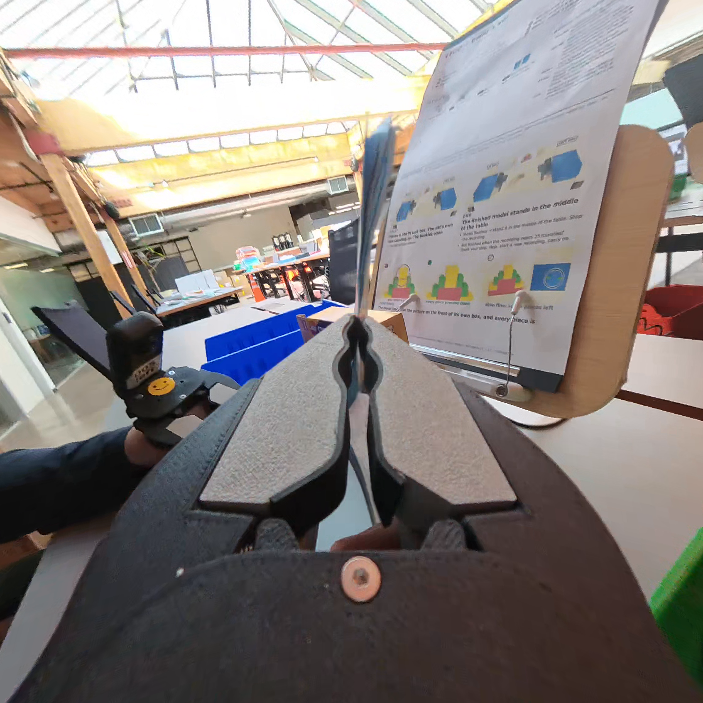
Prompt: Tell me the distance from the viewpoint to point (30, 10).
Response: ~381.3 centimeters

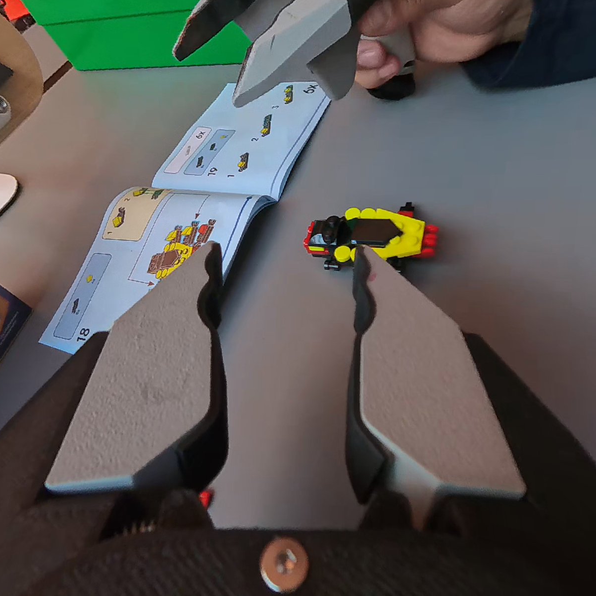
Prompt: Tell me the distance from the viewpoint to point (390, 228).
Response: ~19.3 centimeters

